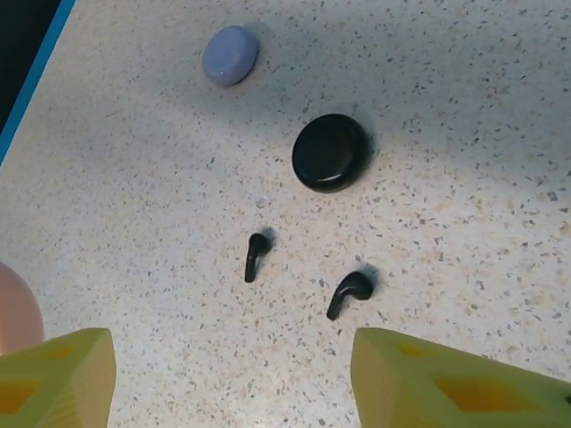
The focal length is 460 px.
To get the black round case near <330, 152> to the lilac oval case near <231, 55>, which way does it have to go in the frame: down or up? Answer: Up.
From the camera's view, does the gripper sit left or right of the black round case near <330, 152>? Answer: Left.
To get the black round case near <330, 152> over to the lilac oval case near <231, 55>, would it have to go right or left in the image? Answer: Left.
